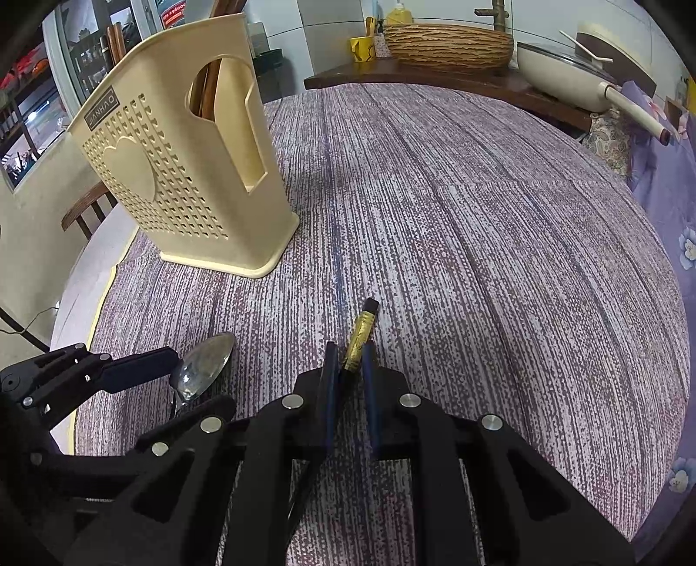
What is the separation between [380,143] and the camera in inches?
9.96

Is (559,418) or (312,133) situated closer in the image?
(559,418)

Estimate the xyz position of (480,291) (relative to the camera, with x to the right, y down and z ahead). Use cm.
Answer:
(7.5, 0.5, 14.0)

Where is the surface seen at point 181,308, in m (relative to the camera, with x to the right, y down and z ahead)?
(-0.120, 0.019, 0.164)

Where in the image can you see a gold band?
(364,326)

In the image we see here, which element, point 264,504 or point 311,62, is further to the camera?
point 311,62

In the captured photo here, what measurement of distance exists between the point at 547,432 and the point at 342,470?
0.100 m

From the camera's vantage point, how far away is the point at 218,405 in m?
0.102

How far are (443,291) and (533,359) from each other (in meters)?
0.064

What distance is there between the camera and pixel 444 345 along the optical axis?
0.126 meters

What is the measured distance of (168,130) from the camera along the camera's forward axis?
82 millimetres

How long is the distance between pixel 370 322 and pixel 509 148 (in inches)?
10.08

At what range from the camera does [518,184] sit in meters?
0.190

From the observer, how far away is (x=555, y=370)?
0.103 meters

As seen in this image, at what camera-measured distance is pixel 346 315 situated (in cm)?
14.5

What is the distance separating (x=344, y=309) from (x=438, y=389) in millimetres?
66

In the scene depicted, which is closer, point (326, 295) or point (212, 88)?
point (212, 88)

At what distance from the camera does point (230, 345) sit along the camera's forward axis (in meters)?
0.138
